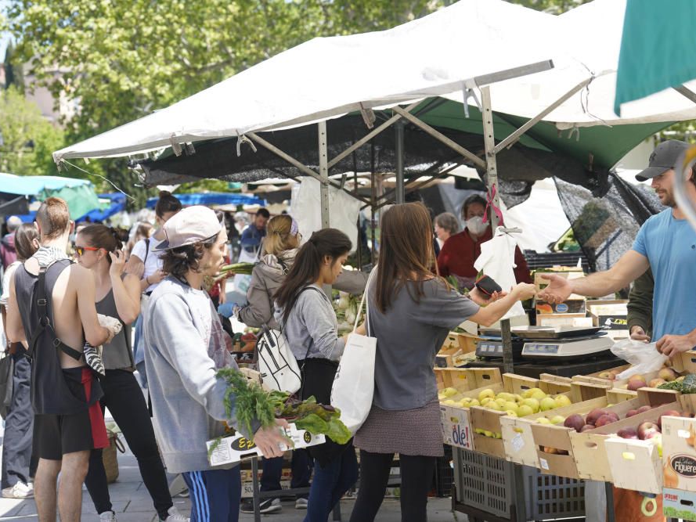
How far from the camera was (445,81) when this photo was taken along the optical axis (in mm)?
4485

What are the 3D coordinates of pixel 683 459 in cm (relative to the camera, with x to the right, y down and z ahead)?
(134, 79, 380)

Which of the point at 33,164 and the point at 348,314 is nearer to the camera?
the point at 348,314

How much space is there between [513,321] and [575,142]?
178cm

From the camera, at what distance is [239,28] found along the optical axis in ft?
89.4

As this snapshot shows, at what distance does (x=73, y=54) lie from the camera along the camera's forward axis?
84.3ft

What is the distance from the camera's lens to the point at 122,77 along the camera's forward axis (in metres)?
25.6

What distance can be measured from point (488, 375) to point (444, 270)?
11.3 ft

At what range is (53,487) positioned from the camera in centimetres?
512

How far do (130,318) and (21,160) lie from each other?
60.6 m

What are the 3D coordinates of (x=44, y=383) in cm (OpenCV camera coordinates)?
(-158, 63, 494)

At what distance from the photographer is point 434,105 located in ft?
25.6

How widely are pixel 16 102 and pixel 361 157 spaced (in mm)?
65157

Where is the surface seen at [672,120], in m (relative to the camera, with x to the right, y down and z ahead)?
(2.56, -1.10, 7.50)

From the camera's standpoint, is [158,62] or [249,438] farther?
[158,62]

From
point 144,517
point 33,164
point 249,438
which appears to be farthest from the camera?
point 33,164

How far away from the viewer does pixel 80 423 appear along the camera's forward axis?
16.3 ft

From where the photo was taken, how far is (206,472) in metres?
3.86

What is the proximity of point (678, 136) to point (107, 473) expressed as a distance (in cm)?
2590

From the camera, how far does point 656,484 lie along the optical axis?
391cm

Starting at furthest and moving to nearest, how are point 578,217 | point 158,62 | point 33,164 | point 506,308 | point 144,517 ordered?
point 33,164 > point 158,62 > point 578,217 > point 144,517 > point 506,308

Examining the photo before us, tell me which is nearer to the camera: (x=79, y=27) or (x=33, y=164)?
(x=79, y=27)

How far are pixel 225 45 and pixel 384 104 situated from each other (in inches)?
907
